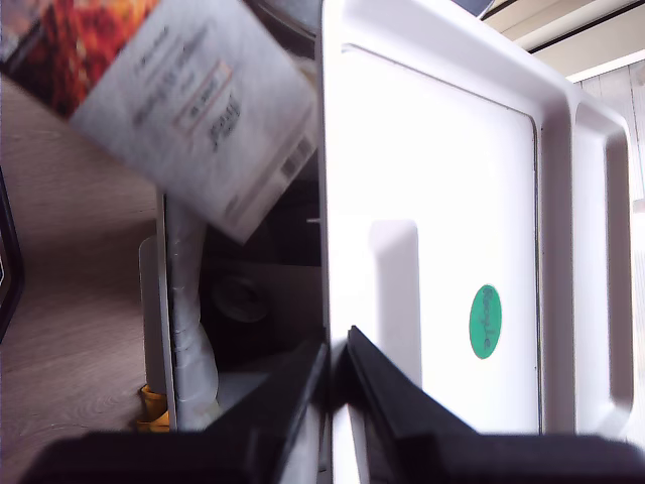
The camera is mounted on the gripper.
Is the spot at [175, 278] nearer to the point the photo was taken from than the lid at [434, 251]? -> No.
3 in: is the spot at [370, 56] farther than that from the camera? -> Yes.
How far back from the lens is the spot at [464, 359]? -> 0.217 m.
